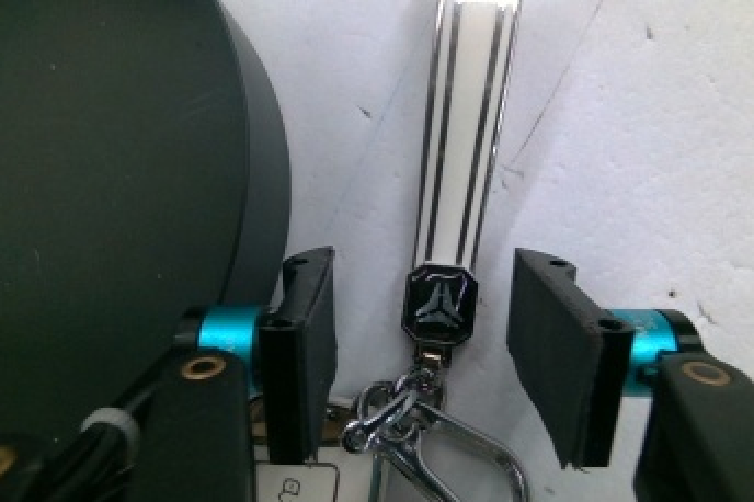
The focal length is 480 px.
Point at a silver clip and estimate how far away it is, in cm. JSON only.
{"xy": [389, 432], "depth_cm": 10.2}
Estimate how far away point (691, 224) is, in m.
0.111
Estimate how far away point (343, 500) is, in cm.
10.3
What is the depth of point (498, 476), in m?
0.114
